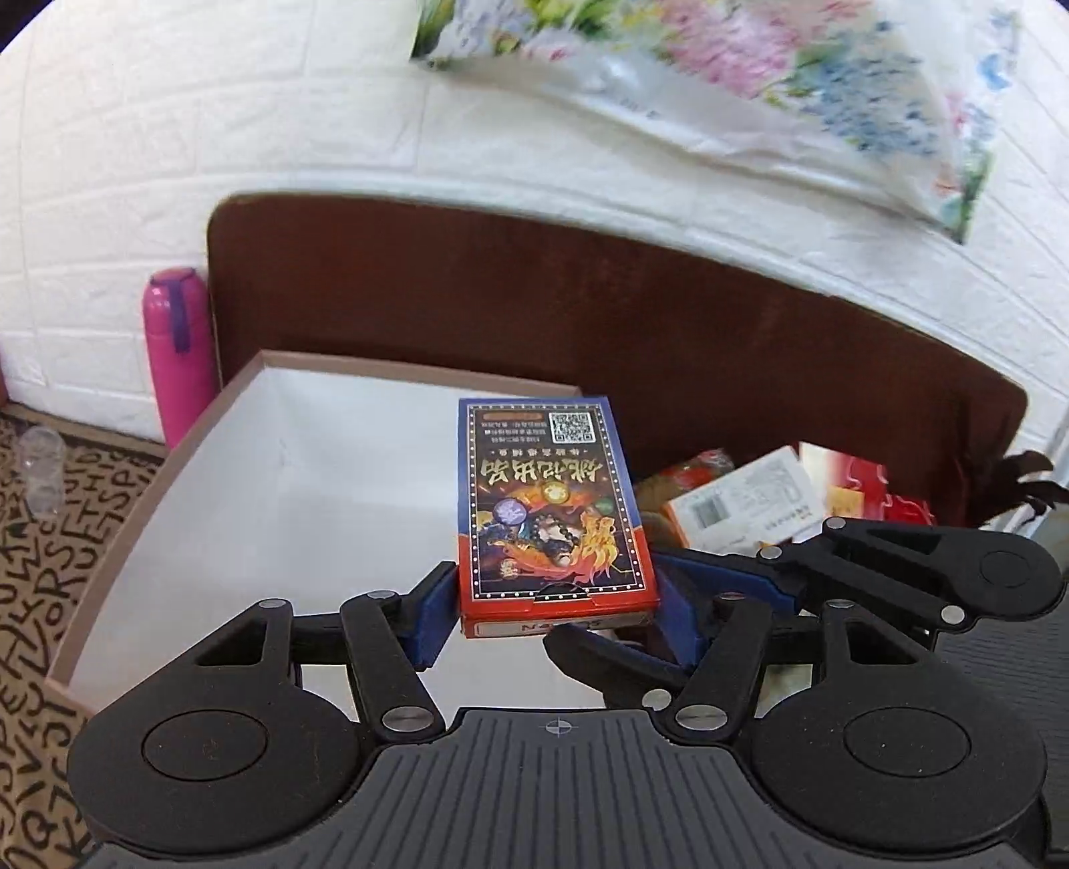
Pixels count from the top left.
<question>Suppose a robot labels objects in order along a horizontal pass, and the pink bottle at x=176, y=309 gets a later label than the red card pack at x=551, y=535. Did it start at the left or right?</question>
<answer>right</answer>
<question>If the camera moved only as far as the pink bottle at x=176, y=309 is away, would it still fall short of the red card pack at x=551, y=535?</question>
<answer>no</answer>
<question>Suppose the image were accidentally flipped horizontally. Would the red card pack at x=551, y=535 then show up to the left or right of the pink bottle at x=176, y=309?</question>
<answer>left</answer>
